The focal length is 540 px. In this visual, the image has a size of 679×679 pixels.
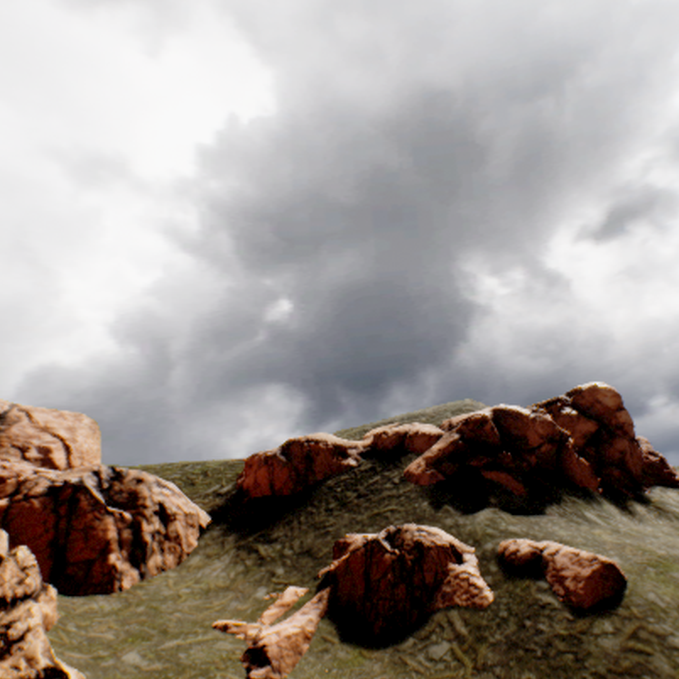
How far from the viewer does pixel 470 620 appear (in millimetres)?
20802

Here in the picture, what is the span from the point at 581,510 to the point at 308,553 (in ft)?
48.4

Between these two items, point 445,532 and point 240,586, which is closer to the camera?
point 445,532

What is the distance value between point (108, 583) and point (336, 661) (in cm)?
1239

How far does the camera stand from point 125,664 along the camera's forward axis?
20.9m

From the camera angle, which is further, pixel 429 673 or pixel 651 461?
pixel 651 461

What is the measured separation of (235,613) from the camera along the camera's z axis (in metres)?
25.0

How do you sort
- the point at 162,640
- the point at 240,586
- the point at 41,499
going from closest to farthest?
1. the point at 162,640
2. the point at 240,586
3. the point at 41,499

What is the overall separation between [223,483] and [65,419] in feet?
103

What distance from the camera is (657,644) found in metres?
17.6

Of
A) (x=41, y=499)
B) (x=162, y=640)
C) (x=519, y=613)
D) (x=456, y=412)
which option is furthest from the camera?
(x=456, y=412)

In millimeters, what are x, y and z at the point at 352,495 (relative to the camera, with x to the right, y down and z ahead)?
(1034, 9244, 32349)

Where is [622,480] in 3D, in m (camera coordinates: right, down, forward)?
(20.02, 10.08, 36.19)

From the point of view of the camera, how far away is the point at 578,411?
39.9 m

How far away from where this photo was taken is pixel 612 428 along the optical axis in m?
38.7

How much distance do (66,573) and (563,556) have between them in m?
22.2

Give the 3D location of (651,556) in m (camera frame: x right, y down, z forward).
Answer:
(14.01, 9.79, 23.02)

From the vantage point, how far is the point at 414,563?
23.4m

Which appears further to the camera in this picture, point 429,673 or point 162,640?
point 162,640

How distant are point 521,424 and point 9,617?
25401 mm

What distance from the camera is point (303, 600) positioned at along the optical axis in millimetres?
24821

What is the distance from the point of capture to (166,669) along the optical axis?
2063cm

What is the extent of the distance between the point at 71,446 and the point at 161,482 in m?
33.4
